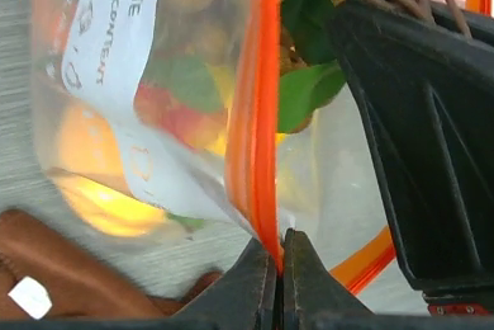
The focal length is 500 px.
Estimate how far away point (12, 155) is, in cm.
31.3
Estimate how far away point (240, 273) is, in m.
0.107
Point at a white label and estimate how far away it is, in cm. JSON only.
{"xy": [27, 293], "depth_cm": 30.6}
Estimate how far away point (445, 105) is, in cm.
11.7
